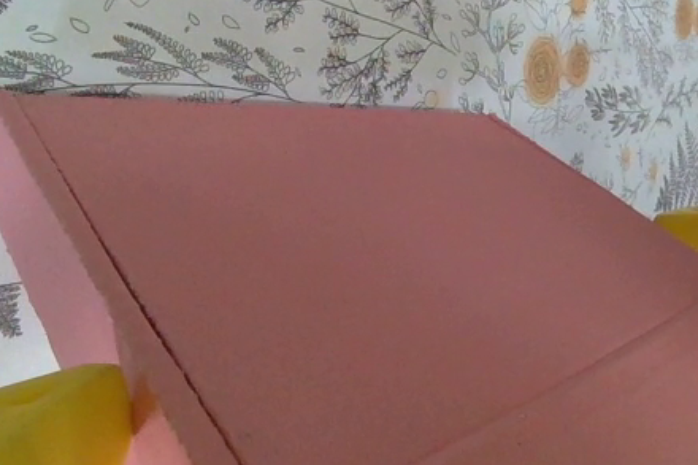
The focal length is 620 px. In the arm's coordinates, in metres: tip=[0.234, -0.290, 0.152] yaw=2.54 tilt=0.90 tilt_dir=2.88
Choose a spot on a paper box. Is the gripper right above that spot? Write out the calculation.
Paper box: pixel (395, 330)
Where the gripper would land: (364, 354)
Offset right in the image ≈ 0.013 m
Offset up in the image ≈ -0.002 m
Image right, in the arm's axes = (cos(yaw), sin(yaw)) = (cos(2.54), sin(2.54)) = (-0.824, 0.566)
Image up, in the arm's axes = (-sin(yaw), cos(yaw)) = (-0.566, -0.824)
Move = offset right × image right + offset up × image up = 0.013 × (-0.824, 0.566) + (-0.002) × (-0.566, -0.824) = (-0.010, 0.009) m
Target = tip + move = (0.234, -0.290) + (-0.010, 0.009) = (0.224, -0.281) m
Length of the move = √((-0.010)² + 0.009²) = 0.013 m
Lined up (within 0.02 m)? 0.013 < 0.02, so yes
